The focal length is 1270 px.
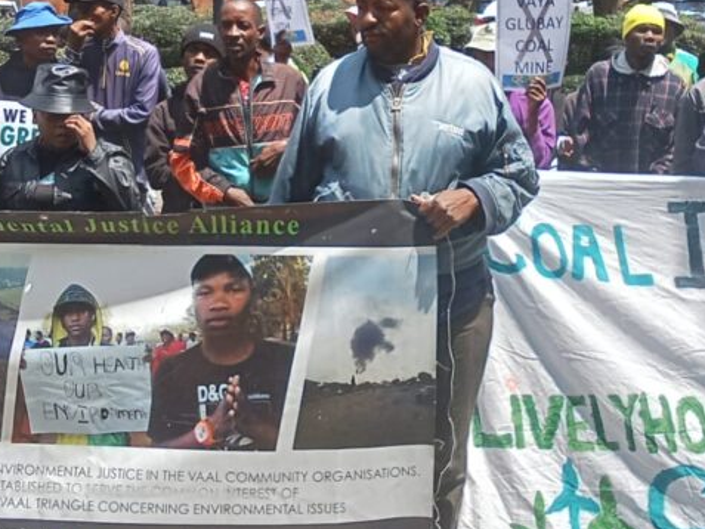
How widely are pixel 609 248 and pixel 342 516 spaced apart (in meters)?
1.12

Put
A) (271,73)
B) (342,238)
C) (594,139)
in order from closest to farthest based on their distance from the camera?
(342,238) → (271,73) → (594,139)

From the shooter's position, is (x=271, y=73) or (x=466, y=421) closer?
(x=466, y=421)

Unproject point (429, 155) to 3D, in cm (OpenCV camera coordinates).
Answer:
(21, -30, 351)

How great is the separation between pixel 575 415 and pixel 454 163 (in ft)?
2.77

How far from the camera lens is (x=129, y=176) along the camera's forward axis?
407 cm

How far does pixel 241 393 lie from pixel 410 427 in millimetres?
474

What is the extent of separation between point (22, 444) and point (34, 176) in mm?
876

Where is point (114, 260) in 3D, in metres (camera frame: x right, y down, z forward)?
(-0.66, -0.01, 3.59)

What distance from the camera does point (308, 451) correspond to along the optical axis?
11.7ft

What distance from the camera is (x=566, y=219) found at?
385 cm

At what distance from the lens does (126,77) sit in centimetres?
592

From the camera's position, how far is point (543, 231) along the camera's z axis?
12.6ft

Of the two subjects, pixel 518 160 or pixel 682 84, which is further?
pixel 682 84

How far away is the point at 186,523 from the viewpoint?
3.59 metres

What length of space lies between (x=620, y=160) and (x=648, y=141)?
17cm

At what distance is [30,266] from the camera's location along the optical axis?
362cm

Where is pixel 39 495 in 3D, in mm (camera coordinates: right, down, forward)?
(-853, 627, 3628)

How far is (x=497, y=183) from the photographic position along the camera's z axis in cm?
349

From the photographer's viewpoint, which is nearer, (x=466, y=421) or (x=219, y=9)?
(x=466, y=421)

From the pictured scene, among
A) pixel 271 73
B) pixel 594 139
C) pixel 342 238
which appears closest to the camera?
pixel 342 238

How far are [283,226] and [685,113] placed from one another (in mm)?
2556

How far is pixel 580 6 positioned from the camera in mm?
29941
